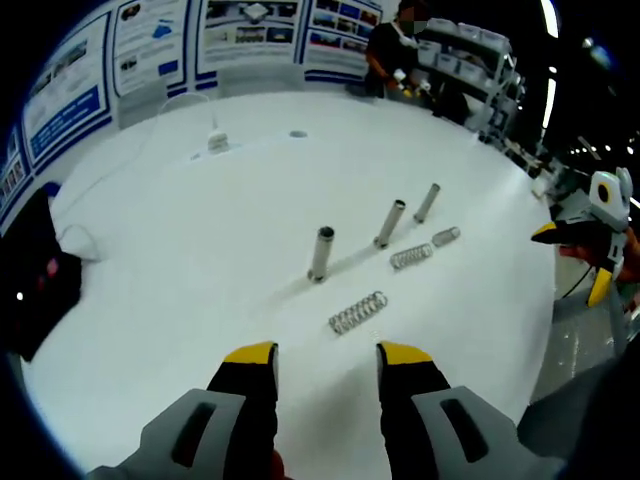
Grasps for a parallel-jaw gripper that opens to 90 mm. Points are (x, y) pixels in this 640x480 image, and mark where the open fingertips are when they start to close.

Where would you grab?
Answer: [[304, 241], [338, 278]]

